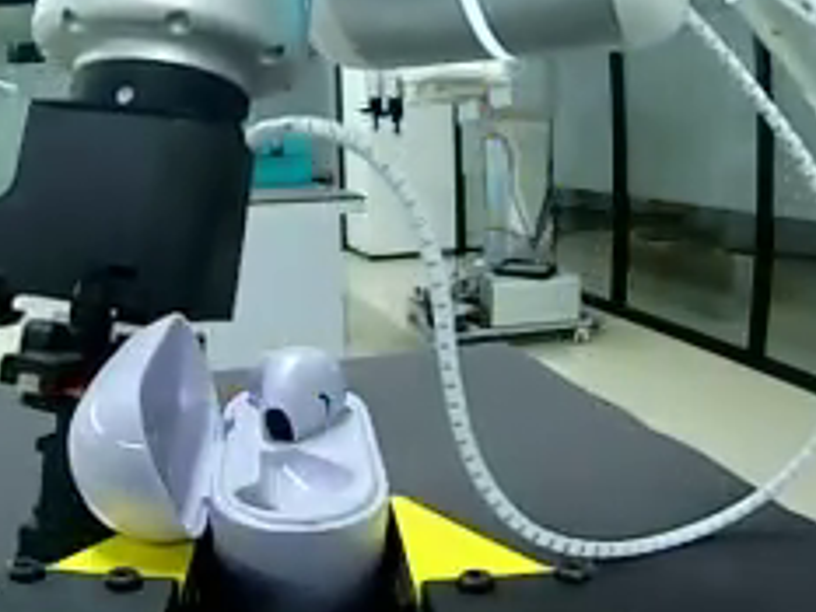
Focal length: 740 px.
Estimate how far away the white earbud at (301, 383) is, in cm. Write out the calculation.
Physical size ≈ 1.4 cm
Endpoints: (301, 347), (301, 438)
Apparent size = 438 - 347 = 91 px
Distance from the camera = focal length × physical size / apparent size = 740 × 1.4 / 91 = 11.4 cm
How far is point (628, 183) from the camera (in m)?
3.510
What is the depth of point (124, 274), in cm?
20.6
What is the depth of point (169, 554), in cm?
9.4
